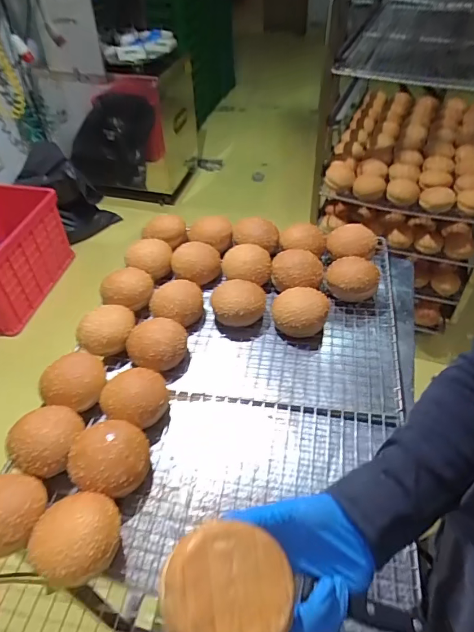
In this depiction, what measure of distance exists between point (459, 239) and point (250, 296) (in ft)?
3.01

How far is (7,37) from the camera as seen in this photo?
194.0 centimetres

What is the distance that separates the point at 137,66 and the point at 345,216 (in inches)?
53.98

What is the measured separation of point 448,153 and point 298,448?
3.981ft

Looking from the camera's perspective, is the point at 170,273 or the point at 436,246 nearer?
the point at 170,273

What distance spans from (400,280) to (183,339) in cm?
44.3

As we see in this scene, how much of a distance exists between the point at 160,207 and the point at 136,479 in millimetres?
2462

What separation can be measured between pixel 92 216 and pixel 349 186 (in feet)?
5.21

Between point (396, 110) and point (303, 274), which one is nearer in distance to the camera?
point (303, 274)

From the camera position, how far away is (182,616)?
28.2 cm

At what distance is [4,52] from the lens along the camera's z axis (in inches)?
77.59

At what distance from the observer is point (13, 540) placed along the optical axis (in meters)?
0.49

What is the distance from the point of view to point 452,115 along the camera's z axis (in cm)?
151.0

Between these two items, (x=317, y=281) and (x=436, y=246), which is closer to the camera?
(x=317, y=281)

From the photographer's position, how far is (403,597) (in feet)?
1.54

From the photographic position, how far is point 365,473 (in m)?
0.39

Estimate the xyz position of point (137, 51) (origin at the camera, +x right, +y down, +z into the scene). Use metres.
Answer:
(-0.471, -1.251, 2.057)

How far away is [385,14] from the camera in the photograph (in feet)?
4.21

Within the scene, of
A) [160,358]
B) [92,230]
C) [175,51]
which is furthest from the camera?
[92,230]

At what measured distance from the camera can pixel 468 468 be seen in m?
0.37

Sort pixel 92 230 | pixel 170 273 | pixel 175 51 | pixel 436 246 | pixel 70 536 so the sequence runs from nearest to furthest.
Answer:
1. pixel 70 536
2. pixel 170 273
3. pixel 436 246
4. pixel 175 51
5. pixel 92 230

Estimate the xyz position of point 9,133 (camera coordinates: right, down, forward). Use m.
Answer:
(-1.212, -0.974, 2.320)

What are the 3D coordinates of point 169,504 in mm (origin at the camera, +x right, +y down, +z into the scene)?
(-87, 240, 555)
